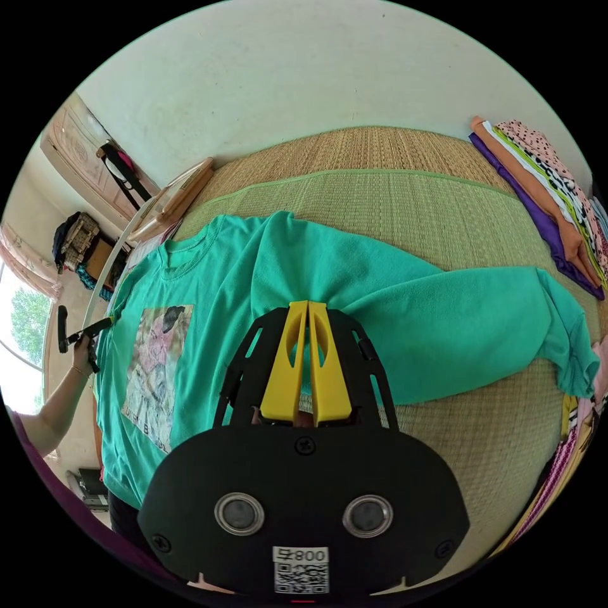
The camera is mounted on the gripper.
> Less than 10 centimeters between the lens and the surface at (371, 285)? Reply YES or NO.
NO
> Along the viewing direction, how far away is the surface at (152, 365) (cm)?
21.5
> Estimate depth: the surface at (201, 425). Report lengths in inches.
6.1
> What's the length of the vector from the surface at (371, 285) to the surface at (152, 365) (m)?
0.331
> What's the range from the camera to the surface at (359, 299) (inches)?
5.6
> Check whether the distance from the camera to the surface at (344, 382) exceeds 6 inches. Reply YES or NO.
NO
